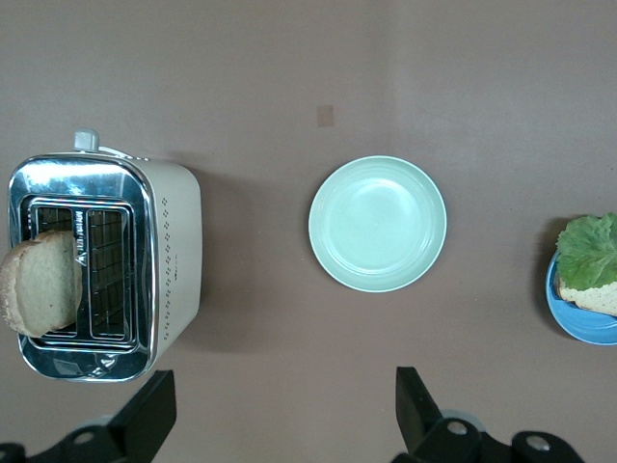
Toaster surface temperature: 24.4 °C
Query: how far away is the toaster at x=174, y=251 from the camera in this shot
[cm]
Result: 43.8
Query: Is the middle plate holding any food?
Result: No, the middle plate is empty.
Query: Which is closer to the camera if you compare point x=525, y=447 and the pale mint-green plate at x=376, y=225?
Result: point x=525, y=447
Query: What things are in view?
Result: Toaster, bread, mint-green plate, blue plate, lettuce, gripper fingers
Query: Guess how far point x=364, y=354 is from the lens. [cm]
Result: 59.3
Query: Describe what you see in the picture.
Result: A toaster with a slice of bread in it sits on the left of a plain surface, with an empty mint-green plate in the middle and a blue plate of bread and lettuce on the right, above two black gripper fingers.
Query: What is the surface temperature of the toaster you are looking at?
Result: The toaster's surface temperature is 24.4 °C.
